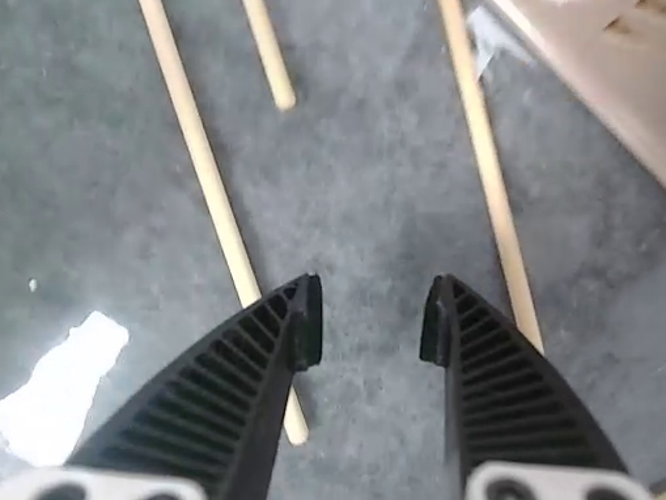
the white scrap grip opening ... 2.0cm
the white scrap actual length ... 4.7cm
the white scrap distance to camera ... 16.9cm
